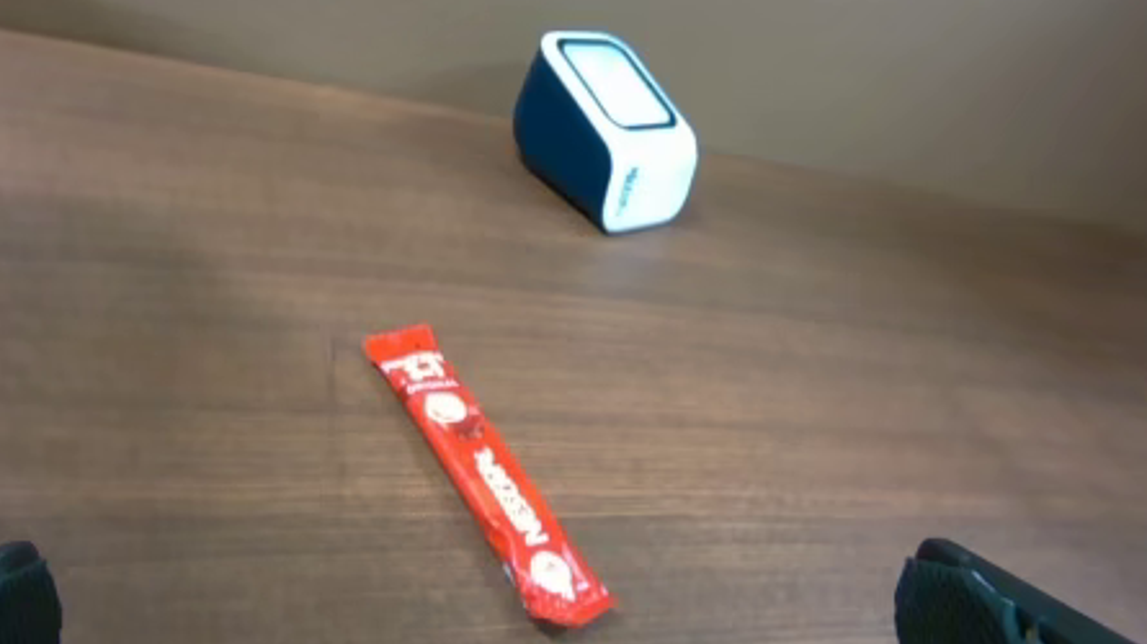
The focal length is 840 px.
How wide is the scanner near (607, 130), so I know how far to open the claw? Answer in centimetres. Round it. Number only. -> 14
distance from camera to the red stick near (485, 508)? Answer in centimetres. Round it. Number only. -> 31
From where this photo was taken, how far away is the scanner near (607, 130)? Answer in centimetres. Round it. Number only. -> 52
